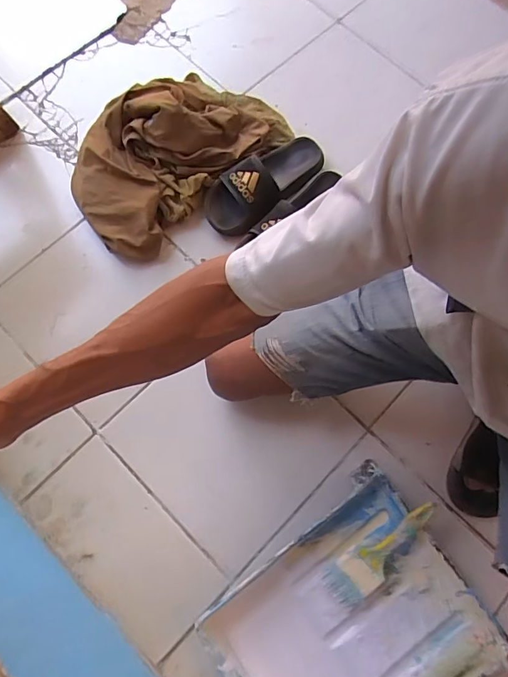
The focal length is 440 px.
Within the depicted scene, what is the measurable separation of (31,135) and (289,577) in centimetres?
93.8

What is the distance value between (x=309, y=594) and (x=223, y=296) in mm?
522

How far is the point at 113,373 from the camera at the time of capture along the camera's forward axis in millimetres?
407

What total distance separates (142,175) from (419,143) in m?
0.646

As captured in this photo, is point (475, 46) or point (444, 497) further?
point (475, 46)

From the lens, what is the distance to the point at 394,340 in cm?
55.4

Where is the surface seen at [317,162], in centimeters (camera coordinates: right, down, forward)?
(12.1, -33.5, 83.3)

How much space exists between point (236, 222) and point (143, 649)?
700 millimetres

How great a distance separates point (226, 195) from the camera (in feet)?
2.618

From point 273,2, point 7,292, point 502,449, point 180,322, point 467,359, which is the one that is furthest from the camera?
point 273,2

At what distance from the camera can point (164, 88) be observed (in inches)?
30.79

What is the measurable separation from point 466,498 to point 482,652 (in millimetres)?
204

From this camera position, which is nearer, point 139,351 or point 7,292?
point 139,351

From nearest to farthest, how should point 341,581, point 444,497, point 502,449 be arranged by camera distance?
1. point 502,449
2. point 341,581
3. point 444,497

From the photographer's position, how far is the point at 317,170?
83.5 cm

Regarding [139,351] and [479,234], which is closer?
[479,234]

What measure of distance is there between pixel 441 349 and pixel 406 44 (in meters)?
0.881

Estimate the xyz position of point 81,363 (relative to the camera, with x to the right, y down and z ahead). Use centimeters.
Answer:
(-15.2, 2.2, 39.6)

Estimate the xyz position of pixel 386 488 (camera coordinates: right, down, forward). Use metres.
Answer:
(0.201, 0.227, 0.673)

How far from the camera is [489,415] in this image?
495mm

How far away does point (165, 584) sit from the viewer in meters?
0.702

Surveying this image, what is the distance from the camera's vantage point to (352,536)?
677 mm

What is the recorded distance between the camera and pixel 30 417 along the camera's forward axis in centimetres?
41.2
